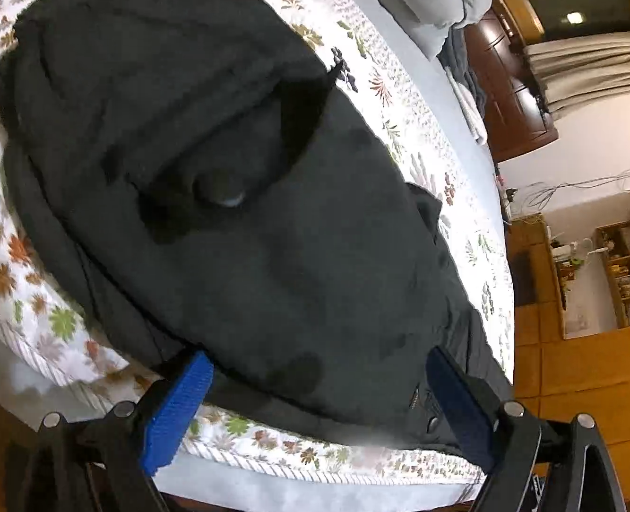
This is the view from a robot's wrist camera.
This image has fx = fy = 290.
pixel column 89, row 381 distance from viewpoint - 0.087 m.
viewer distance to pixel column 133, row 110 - 0.083 m.
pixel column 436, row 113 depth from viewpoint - 0.719 m.
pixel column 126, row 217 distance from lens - 0.086 m.
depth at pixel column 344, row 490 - 0.184 m.
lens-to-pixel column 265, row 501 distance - 0.140 m.
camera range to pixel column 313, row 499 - 0.164 m.
